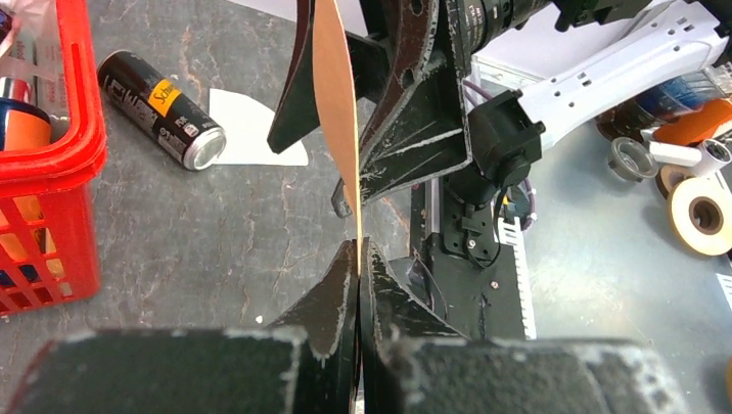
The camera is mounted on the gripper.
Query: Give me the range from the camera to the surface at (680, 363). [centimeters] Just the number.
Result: 55
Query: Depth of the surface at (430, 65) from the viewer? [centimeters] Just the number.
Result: 21
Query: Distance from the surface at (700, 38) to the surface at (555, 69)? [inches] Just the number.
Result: 14
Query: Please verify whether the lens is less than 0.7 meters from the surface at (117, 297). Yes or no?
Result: Yes.
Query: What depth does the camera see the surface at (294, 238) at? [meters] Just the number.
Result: 0.48
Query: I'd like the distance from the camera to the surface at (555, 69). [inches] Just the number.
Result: 30
